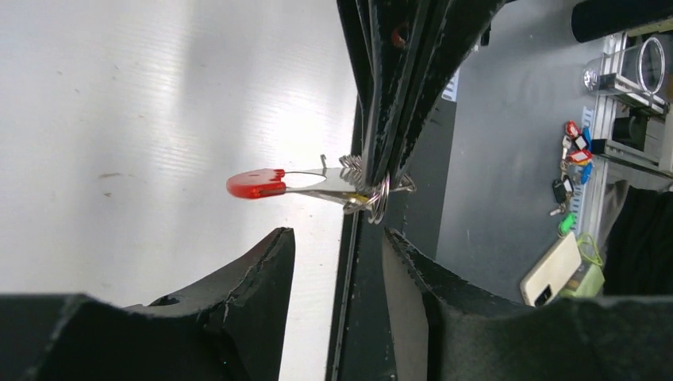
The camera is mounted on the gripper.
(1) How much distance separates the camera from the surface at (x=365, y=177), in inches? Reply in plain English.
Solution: Relative to the camera, the surface at (x=365, y=177) sits at a depth of 4.9 in.
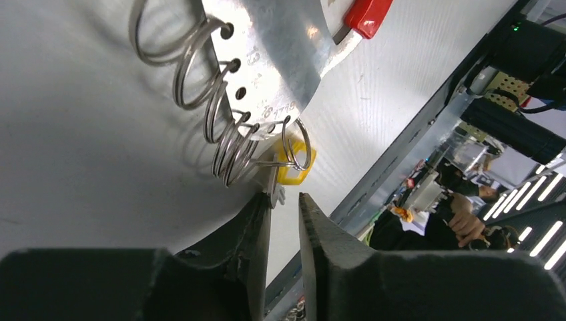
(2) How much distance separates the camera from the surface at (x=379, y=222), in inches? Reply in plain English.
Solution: Relative to the camera, the surface at (x=379, y=222) sits at a depth of 44.4 in.
